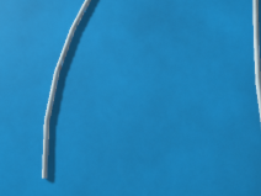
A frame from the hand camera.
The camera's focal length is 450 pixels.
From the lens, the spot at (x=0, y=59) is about 0.40 metres away.
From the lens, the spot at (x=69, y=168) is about 0.37 metres away.
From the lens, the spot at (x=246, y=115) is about 0.34 metres away.
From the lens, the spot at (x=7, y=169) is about 0.39 metres away.
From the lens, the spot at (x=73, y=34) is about 0.38 metres away.
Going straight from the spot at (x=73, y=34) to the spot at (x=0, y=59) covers 0.07 metres.
